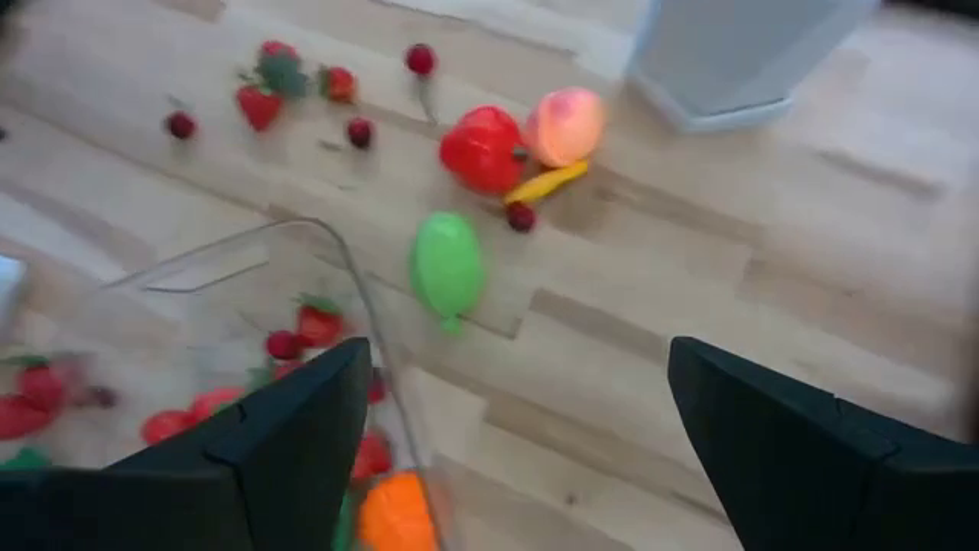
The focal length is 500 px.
Prompt: Measure the round green pebbled plastic fruit at 447,257 for me, longest side.
Response: 78 mm

Prompt: Quick one: is the round green pebbled plastic fruit at 447,257 under 100 mm wide?
Response: Yes

Prompt: between the round green pebbled plastic fruit at 447,257 and the red fruit at 260,104 which is further from camera
Response: The red fruit

